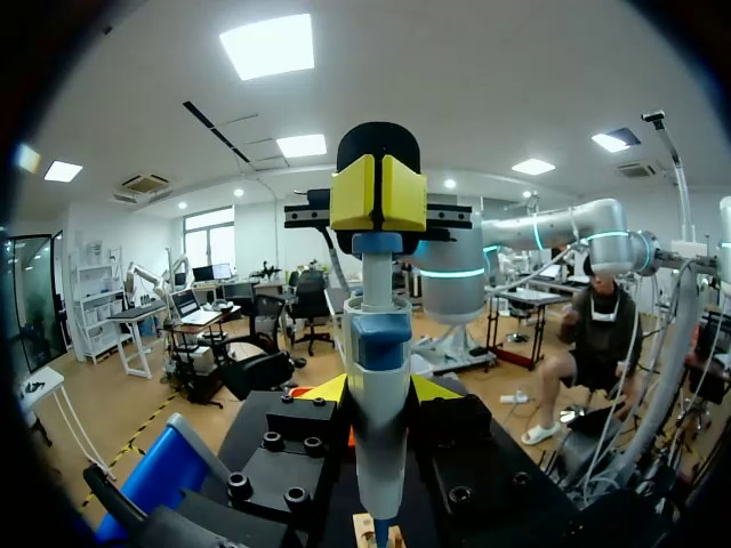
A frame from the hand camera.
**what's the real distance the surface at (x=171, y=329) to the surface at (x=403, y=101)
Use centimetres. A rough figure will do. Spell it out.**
two hundred eighty-five centimetres

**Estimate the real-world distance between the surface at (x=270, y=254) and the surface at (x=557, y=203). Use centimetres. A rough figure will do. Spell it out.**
seven hundred four centimetres

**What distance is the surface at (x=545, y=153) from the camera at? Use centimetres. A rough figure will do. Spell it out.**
two hundred fifty-eight centimetres

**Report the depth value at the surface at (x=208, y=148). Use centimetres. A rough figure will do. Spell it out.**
two hundred five centimetres

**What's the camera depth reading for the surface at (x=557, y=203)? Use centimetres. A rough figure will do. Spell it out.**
four hundred seventy centimetres

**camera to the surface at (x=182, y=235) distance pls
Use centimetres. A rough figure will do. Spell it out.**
four hundred fifty centimetres

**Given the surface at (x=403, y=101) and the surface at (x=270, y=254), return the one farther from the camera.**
the surface at (x=270, y=254)

